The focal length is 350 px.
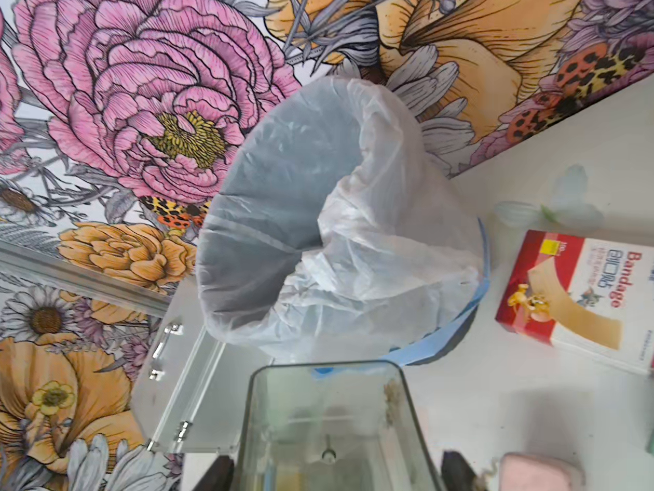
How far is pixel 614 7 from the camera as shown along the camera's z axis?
36.4cm

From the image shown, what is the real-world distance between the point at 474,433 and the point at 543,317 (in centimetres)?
14.7

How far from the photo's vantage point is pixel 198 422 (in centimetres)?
59.0

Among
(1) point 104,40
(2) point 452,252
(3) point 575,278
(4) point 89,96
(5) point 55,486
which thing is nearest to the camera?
(2) point 452,252

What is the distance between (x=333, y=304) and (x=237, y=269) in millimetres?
172

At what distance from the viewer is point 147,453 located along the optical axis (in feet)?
2.407

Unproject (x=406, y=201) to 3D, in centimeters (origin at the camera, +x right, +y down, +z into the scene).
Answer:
(5.6, -2.8, 24.4)

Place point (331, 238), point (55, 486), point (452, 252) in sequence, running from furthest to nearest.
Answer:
point (55, 486) > point (452, 252) > point (331, 238)

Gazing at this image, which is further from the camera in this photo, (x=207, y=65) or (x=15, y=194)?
(x=15, y=194)

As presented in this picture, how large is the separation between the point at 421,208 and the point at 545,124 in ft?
1.026

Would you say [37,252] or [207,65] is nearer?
[207,65]

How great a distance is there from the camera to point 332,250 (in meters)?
0.230

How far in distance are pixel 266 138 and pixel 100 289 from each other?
0.596 metres

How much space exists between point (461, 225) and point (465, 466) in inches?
10.39

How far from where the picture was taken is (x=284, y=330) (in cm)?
24.9

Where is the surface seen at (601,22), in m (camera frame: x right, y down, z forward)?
(0.288, -0.217, 0.373)

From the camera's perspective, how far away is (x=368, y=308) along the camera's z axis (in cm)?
25.0

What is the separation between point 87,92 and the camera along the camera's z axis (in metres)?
0.434

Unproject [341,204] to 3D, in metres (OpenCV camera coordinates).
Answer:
(0.010, -0.024, 0.236)

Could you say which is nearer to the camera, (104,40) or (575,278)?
(575,278)

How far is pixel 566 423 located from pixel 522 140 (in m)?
0.343

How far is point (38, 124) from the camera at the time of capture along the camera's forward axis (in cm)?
46.7

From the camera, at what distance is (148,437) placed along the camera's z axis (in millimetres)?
548
